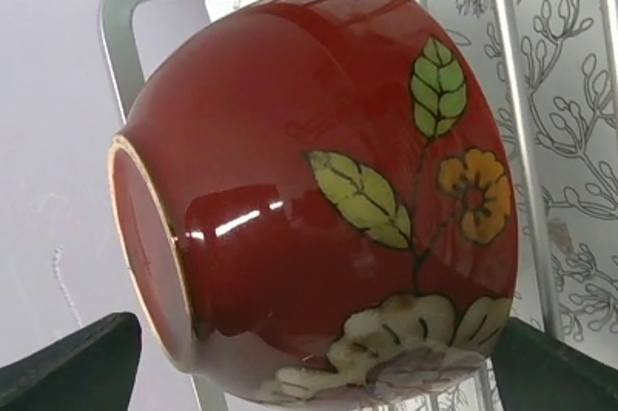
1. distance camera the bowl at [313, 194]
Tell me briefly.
The distance between the lens and the bowl at [313, 194] is 4.0 inches.
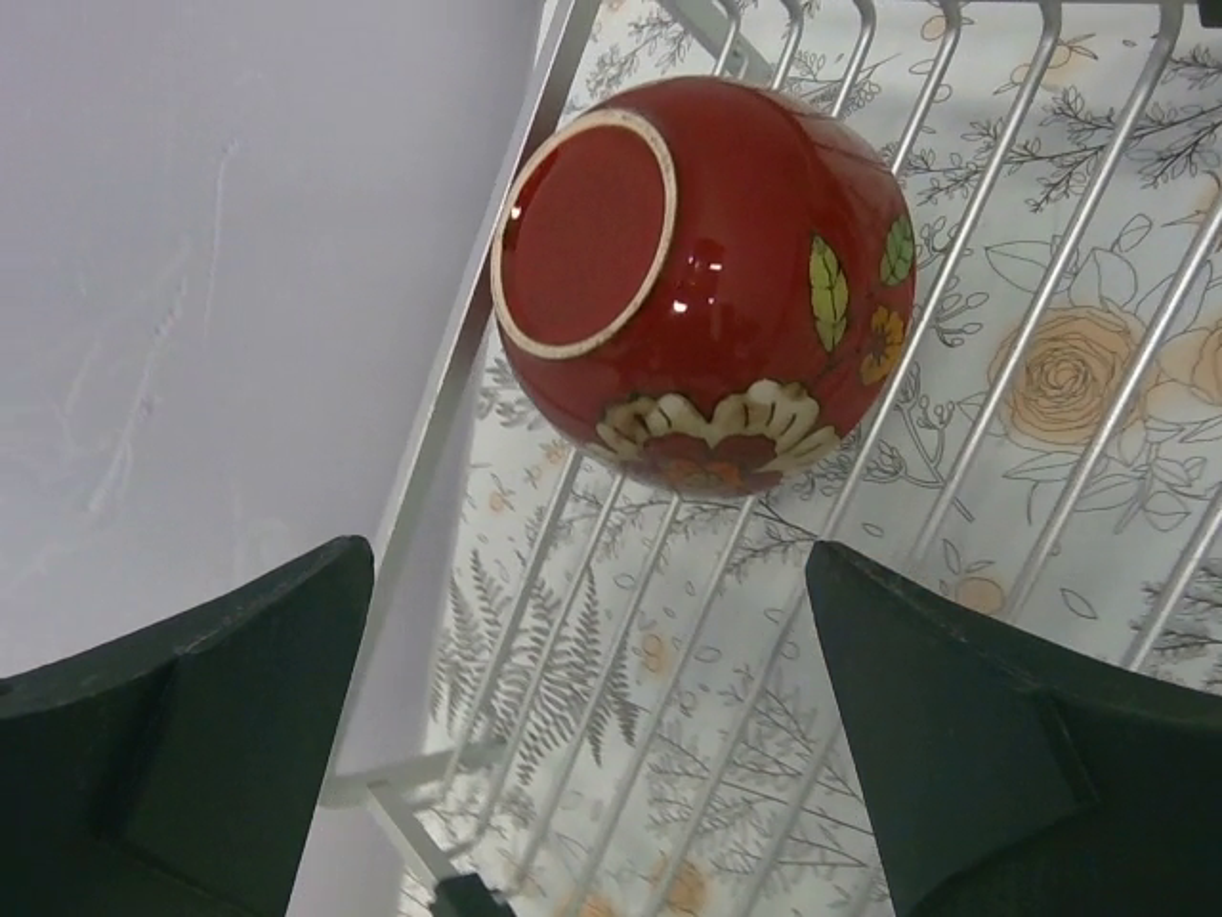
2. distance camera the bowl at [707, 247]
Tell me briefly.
The distance between the lens and the bowl at [707, 247] is 6.2 inches.
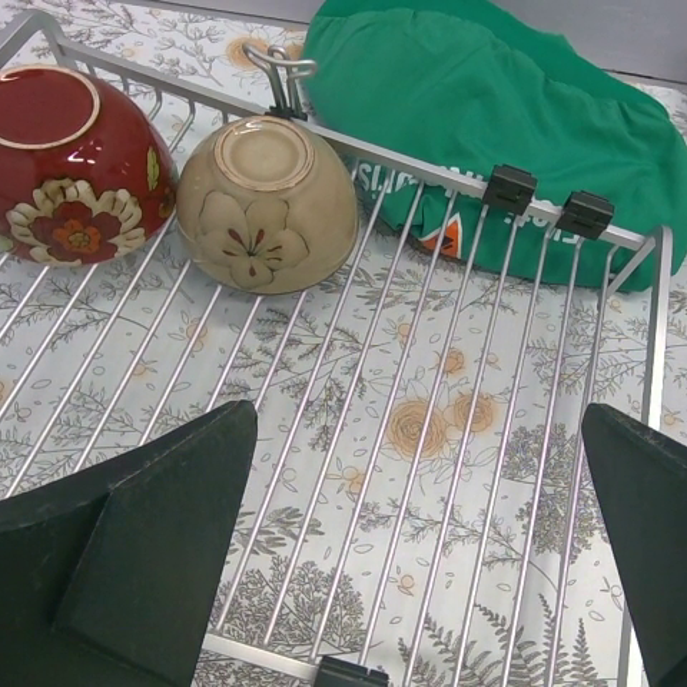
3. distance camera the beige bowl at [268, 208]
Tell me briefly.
The distance between the lens and the beige bowl at [268, 208] is 11.8 inches.
